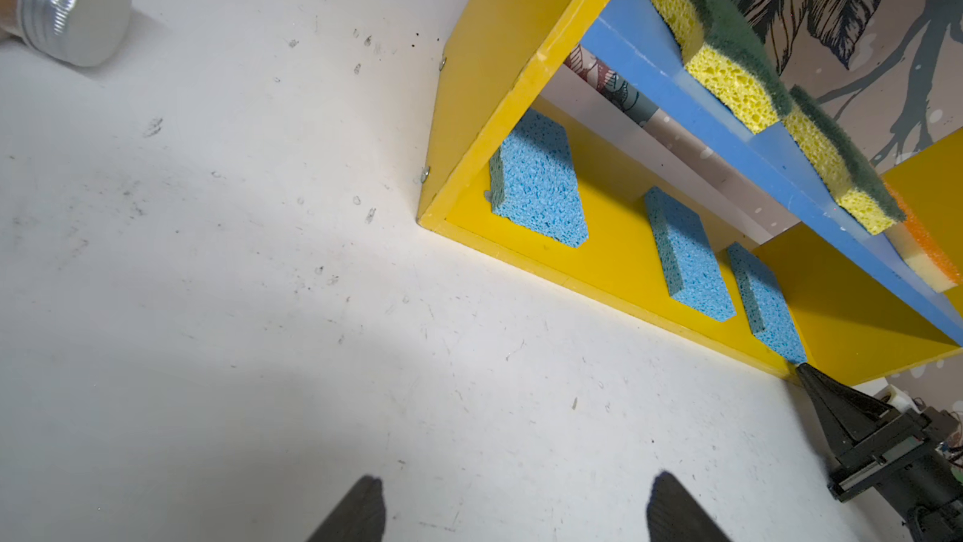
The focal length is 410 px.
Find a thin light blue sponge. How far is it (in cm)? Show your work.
Location: (765, 302)
Edge pixels: (741, 245), (785, 358)
Size in pixels = sqrt((785 - 741)^2 + (358 - 245)^2) = 121 px
Real size: about 13.0 cm
Distance = focal length * real size / size in pixels = 410 * 13.0 / 121 = 44.0 cm
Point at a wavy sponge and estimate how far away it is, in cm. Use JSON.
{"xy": [724, 55], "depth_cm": 19.8}
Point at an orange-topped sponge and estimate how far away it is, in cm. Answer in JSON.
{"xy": [910, 237], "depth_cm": 34.8}
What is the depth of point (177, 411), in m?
0.141
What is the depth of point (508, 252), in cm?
26.7
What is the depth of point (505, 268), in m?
0.272
